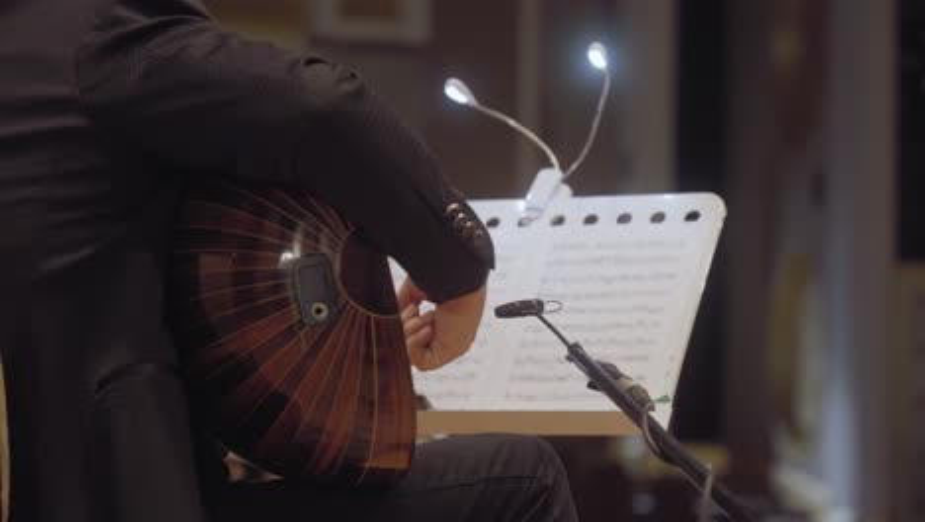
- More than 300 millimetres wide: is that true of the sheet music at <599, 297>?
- yes
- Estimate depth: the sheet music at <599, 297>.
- Somewhere near 248.6 centimetres.
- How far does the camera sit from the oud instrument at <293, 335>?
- I'd estimate 202.3 centimetres.
